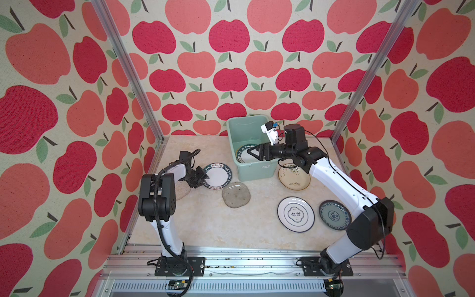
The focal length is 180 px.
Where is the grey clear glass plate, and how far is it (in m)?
(235, 194), 0.969 m
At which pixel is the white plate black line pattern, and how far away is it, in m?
(295, 214), 0.892 m
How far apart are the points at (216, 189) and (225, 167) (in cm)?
15.2
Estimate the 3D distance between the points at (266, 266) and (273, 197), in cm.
32.2
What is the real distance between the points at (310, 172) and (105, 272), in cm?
91.6
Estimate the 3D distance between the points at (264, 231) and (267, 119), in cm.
61.1
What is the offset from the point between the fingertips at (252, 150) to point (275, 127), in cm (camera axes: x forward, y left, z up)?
-6.5, -8.5, 9.0
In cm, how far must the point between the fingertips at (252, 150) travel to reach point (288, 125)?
19.2
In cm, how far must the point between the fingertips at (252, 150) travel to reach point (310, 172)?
26.5
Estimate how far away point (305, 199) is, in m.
0.950
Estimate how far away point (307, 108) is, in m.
1.105
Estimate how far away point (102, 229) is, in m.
0.737
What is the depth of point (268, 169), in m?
0.949
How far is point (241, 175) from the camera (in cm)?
97.6
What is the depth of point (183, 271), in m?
0.717
